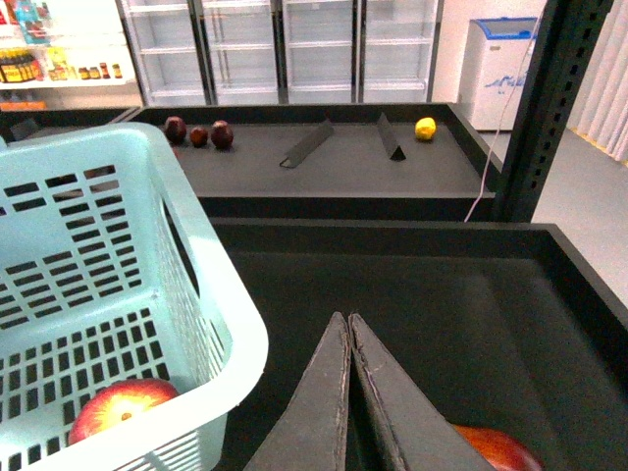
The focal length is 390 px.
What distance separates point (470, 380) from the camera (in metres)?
0.554

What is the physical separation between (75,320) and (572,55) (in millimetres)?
774

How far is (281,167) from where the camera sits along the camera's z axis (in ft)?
3.742

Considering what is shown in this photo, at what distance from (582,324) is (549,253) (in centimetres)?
15.2

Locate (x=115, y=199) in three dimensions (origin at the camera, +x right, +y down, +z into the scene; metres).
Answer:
(-0.192, -0.039, 0.374)

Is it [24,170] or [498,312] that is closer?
[24,170]

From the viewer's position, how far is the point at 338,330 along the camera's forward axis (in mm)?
89

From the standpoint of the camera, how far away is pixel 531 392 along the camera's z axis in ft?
1.755

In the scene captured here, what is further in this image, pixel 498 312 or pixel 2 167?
pixel 498 312

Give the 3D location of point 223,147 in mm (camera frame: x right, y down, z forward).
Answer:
(-296, -302, 1272)

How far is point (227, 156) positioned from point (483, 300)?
0.863 metres

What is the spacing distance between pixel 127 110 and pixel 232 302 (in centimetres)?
150.8

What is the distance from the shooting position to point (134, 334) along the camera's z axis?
16.32 inches

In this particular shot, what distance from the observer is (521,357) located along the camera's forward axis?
58.7 centimetres

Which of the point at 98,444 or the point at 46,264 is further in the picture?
the point at 46,264

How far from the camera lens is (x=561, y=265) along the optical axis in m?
0.699

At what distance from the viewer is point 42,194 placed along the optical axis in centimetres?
32.8

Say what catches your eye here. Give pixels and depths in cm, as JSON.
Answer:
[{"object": "dark tray", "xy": [442, 295], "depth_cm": 70.3}, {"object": "yellow fruit", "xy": [424, 129], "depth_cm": 127.3}, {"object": "black post", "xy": [549, 98], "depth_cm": 64.3}, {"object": "apple", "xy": [119, 404], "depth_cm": 28.2}]
